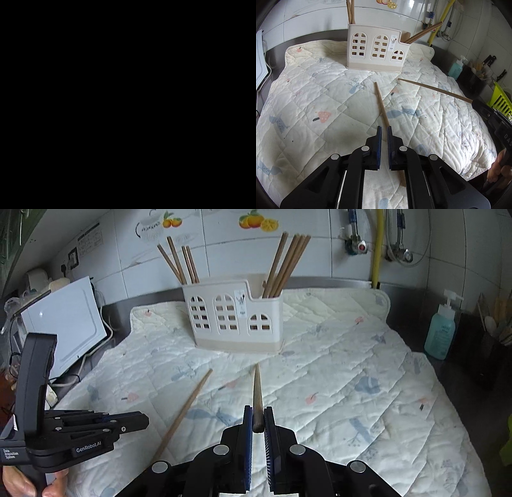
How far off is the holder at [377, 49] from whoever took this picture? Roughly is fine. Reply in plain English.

Relative to the camera, the holder at [377, 49] sits at a depth of 259 mm.

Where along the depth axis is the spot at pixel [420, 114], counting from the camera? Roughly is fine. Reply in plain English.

The camera is separated from the spot at pixel [420, 114] by 217 mm.

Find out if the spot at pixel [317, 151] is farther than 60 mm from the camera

yes

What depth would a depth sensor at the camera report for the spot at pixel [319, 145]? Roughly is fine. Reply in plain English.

Seen from the camera, the spot at pixel [319, 145] lies at a depth of 123 mm.

